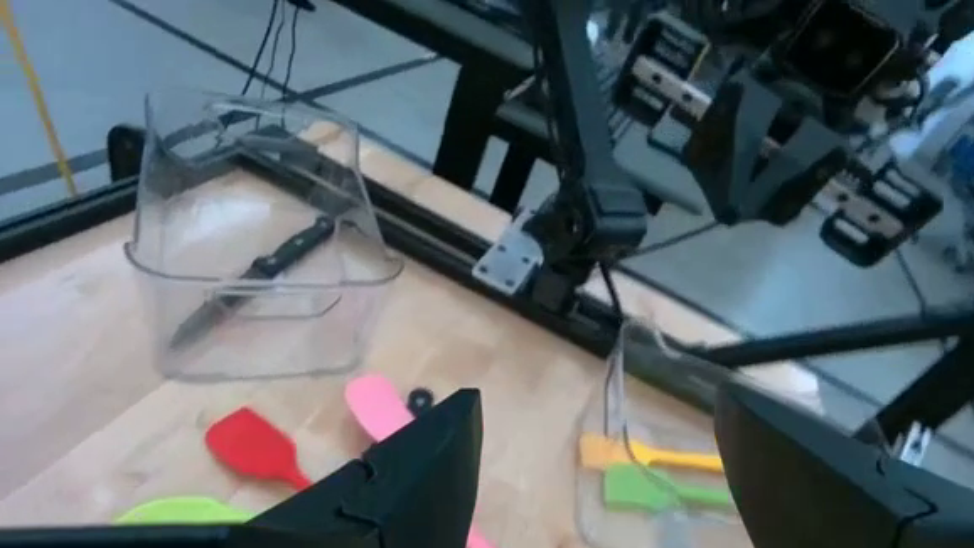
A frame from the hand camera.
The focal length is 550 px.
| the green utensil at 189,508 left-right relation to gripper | left |
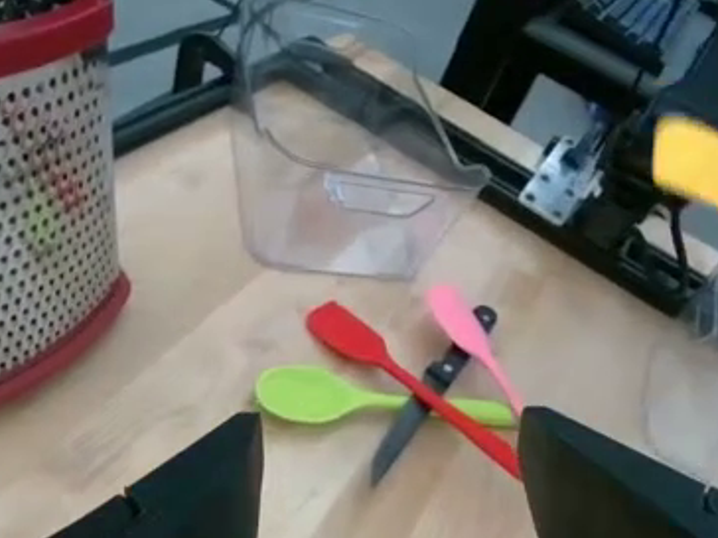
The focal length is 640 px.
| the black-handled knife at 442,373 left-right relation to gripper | right |
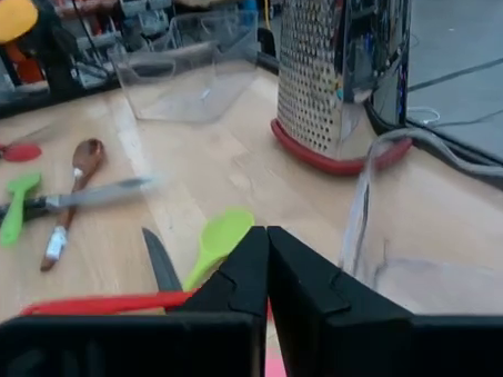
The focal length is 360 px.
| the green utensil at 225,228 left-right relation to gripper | left |
